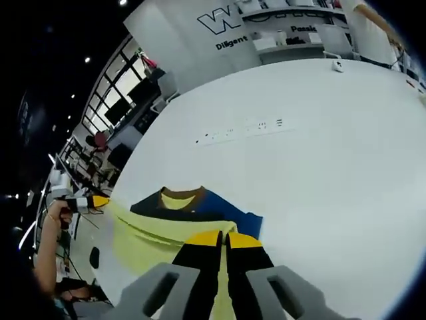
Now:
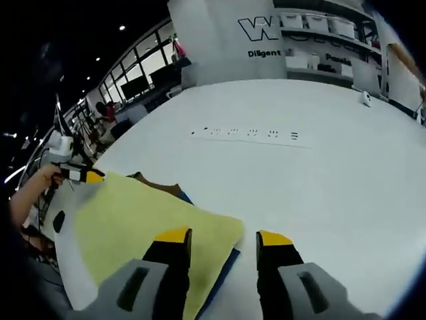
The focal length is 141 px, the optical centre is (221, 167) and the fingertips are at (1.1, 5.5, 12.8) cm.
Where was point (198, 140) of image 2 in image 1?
[200, 147]
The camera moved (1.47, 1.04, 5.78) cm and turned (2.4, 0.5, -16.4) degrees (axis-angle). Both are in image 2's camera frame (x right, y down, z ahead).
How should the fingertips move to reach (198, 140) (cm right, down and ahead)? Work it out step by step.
Match in image 1: (200, 147)
Lens distortion: small
With the camera's turn undone = (200, 147) rotated by (-2.4, -0.5, 16.4) degrees = (205, 148)
Disparity in y = 148 - 140 = 8 px, too small to triangulate
Depth by eye ~ 30.1 cm
Right of the camera ~ -5.1 cm
Down from the camera ~ -5.9 cm
Offset = (right, down, depth) - fingertips = (-5.1, -5.9, 30.1) - (1.1, 5.5, 12.8) = (-6.2, -11.4, 17.3) cm
Between the fingers? no
